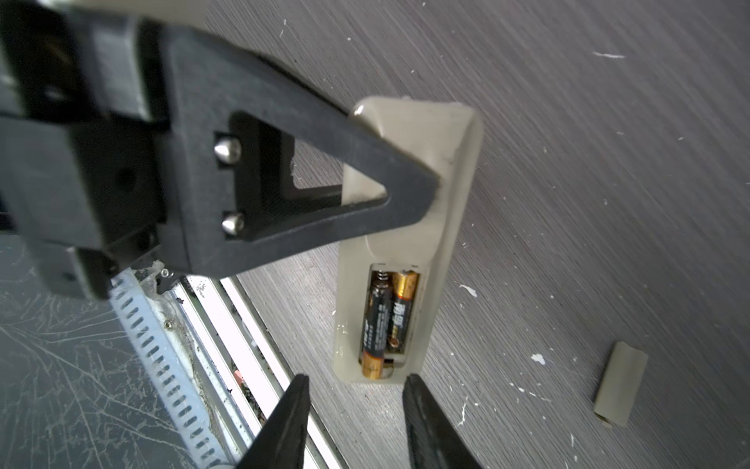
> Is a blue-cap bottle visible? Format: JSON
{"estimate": false}
